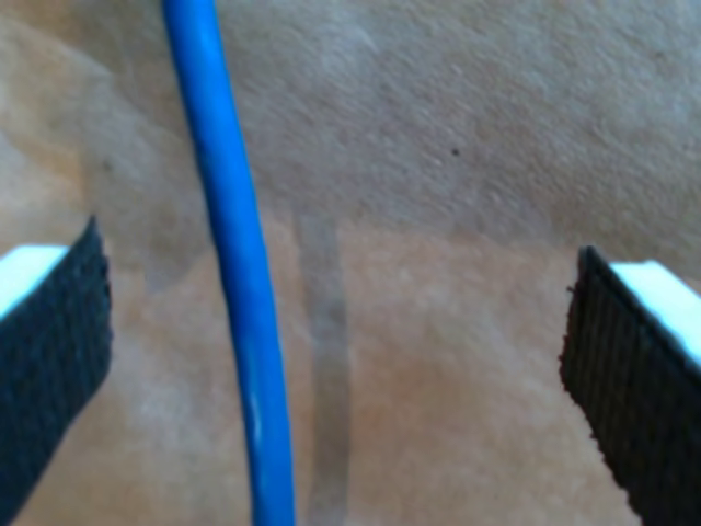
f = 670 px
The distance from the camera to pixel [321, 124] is 15.1 cm.
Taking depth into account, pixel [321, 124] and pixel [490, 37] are 4.1 cm apart.
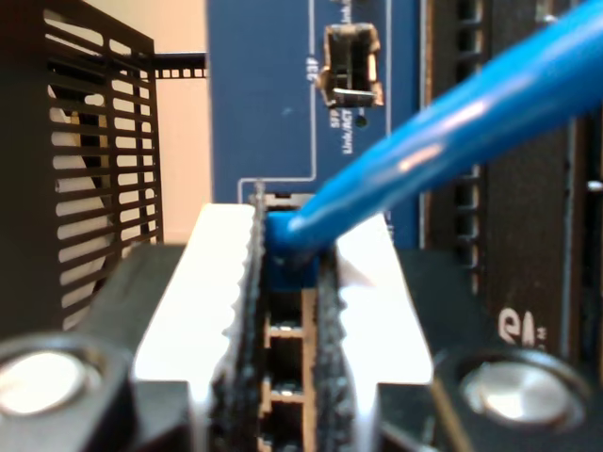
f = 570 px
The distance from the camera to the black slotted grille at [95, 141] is 40.6 cm.
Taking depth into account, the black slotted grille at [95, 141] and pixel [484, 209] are 35.6 cm apart.
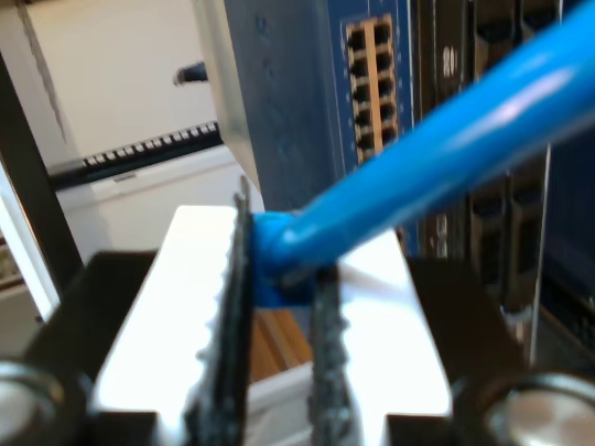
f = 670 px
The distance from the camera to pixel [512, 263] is 45.8 cm.
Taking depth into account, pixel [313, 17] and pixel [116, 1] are 248.7 cm apart.
